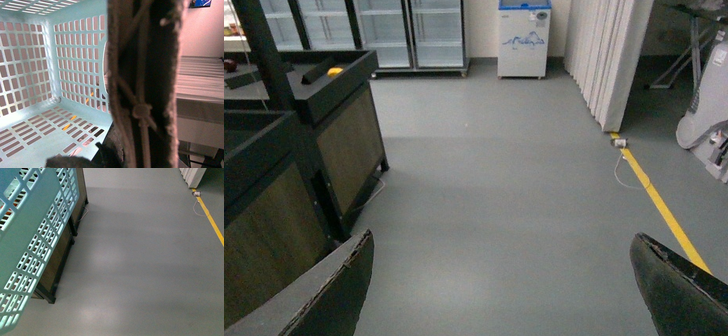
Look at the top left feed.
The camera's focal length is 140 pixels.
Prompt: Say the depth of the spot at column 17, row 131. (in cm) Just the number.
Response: 26.8

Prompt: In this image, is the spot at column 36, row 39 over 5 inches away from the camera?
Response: yes

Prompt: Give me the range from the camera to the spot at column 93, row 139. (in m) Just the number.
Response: 0.245

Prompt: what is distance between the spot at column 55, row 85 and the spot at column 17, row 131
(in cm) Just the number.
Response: 12.3

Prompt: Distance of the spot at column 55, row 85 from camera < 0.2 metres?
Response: no

